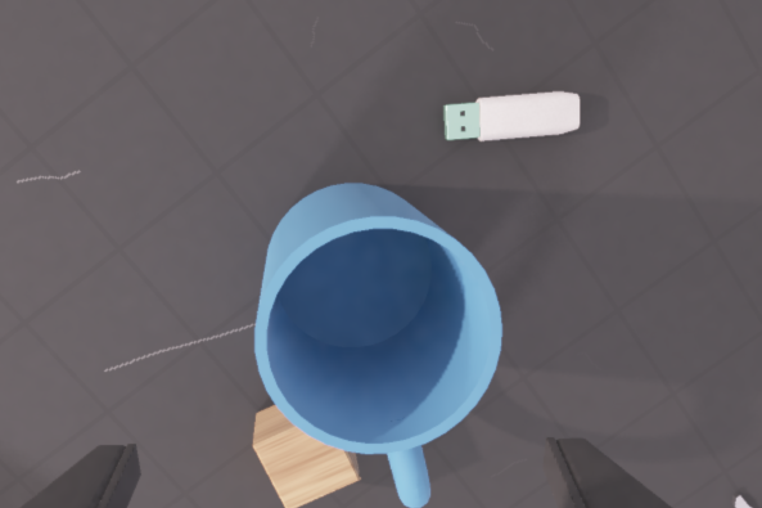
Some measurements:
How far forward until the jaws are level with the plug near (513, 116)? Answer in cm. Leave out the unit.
14.0
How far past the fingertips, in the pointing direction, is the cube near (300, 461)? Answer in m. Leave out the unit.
0.093
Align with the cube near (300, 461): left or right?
left
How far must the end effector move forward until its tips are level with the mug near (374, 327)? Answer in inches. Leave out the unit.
5.0
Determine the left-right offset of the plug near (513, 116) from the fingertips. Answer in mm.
59 right
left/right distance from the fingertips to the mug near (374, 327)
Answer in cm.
1.1 right
